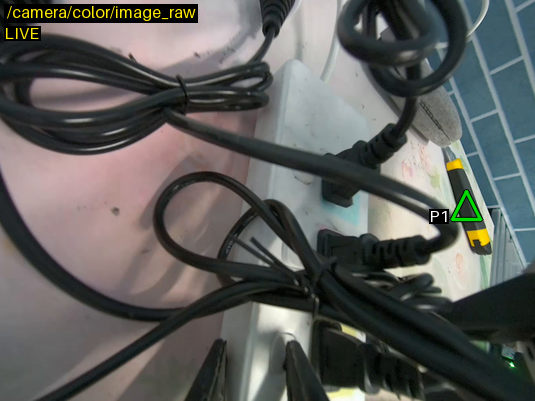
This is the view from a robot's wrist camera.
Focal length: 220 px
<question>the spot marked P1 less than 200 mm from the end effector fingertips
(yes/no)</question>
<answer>No</answer>
